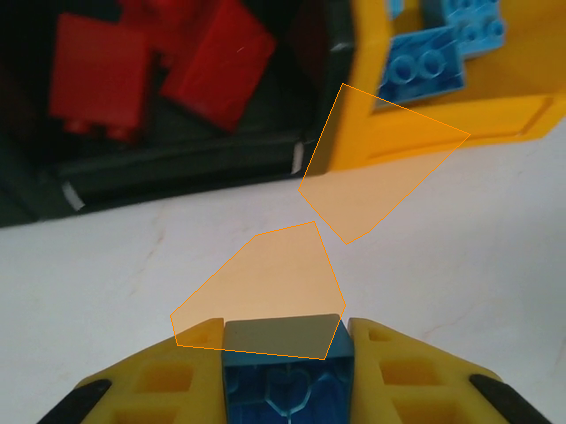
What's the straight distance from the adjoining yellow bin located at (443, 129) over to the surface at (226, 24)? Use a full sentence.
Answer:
From the adjoining yellow bin located at (443, 129) to the surface at (226, 24) it is 0.105 m.
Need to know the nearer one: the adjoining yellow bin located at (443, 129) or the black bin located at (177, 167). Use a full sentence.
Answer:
Measured from the camera, the closer of the adjoining yellow bin located at (443, 129) and the black bin located at (177, 167) is the black bin.
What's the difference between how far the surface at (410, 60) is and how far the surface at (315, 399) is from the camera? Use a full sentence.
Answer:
In this image, the surface at (410, 60) is behind the surface at (315, 399) by roughly 0.091 m.
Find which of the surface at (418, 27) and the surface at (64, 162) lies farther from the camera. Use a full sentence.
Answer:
Of the pair the surface at (418, 27) and the surface at (64, 162), the one farther out is the surface at (418, 27).
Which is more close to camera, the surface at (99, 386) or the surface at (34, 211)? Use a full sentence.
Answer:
In this photo, of the surface at (99, 386) and the surface at (34, 211), the one closer to the camera is the surface at (99, 386).
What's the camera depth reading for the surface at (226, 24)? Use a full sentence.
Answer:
The camera sees the surface at (226, 24) at a depth of 0.141 m.
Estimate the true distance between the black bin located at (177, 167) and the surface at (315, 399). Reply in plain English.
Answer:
Straight-line distance, the black bin located at (177, 167) to the surface at (315, 399): 0.097 m.
